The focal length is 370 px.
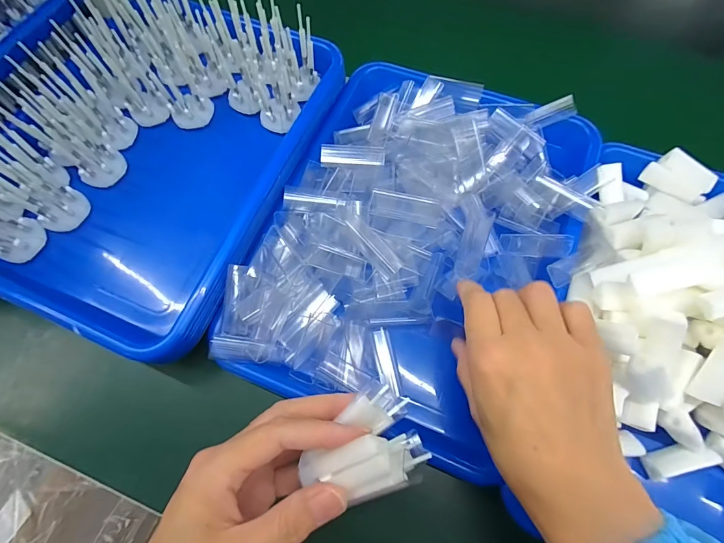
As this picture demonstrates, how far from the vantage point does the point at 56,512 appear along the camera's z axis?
1.491 ft

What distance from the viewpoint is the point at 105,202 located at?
0.334 metres

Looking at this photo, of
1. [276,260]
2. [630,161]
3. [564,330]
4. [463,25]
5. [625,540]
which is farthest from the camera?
[463,25]

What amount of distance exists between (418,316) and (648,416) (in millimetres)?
170

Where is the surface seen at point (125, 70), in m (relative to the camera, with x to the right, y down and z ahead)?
(-0.224, -0.191, 0.351)

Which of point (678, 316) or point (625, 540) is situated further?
point (678, 316)

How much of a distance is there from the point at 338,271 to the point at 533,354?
15.6 cm

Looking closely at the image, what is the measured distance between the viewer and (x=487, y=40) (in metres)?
1.134

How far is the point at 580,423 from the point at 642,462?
122 millimetres

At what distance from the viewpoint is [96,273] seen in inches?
12.47

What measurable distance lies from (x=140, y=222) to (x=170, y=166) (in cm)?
6.1

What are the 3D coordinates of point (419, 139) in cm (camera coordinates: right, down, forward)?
(5.2, -12.0, 33.6)

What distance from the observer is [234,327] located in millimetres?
287

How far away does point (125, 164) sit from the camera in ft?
1.107

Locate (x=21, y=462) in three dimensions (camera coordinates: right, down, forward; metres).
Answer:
(-0.449, 0.253, 0.488)

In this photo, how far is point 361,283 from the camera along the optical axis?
303 millimetres

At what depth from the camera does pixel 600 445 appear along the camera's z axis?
197mm

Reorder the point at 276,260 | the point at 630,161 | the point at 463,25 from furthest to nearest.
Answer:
the point at 463,25 → the point at 630,161 → the point at 276,260

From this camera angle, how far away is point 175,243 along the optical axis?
0.348 meters

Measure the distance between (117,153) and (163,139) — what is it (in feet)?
0.137

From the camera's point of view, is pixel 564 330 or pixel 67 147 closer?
pixel 564 330

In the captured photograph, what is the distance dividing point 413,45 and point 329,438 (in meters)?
1.270
